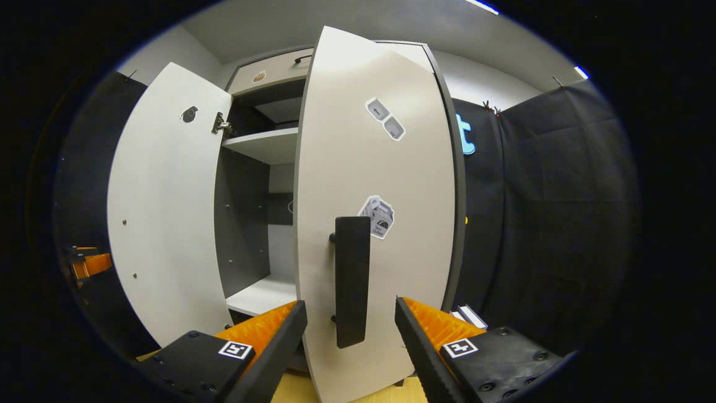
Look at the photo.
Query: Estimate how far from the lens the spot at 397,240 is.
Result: 25.0 cm.
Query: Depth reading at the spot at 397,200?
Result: 25.2 cm.
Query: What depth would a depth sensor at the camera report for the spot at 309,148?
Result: 19.6 cm.
